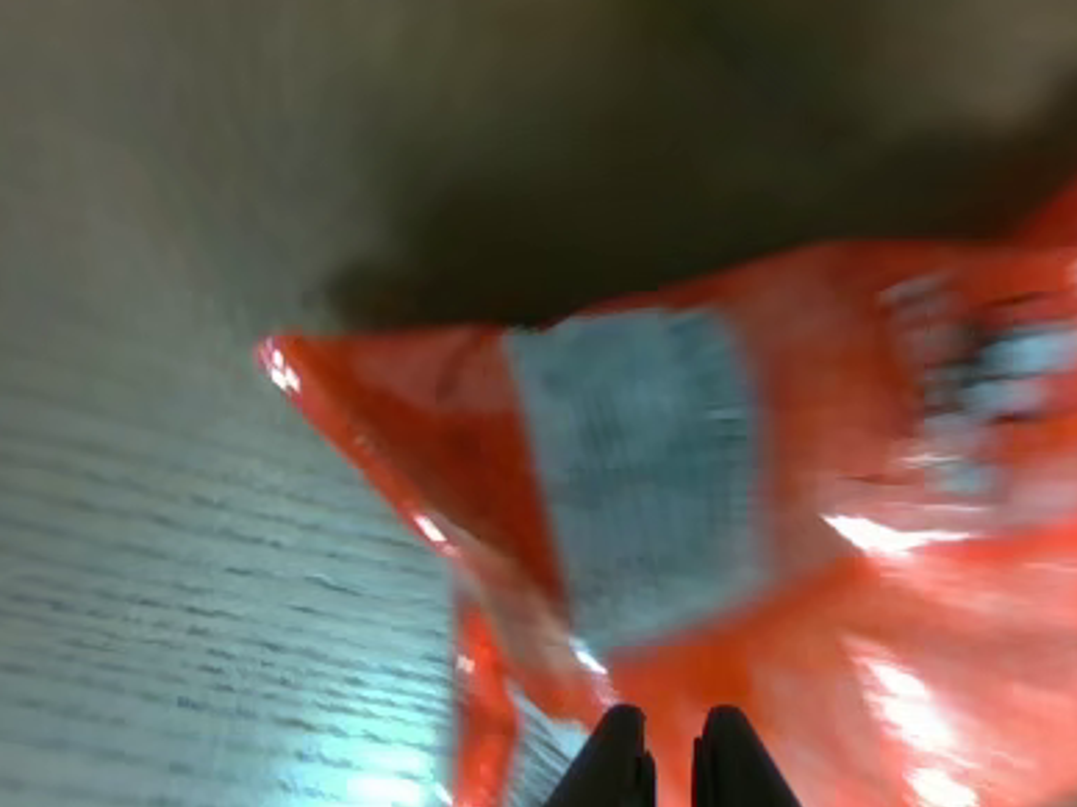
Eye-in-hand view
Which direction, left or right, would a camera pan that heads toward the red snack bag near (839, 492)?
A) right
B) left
A

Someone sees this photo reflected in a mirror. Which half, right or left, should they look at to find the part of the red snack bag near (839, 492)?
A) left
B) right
A

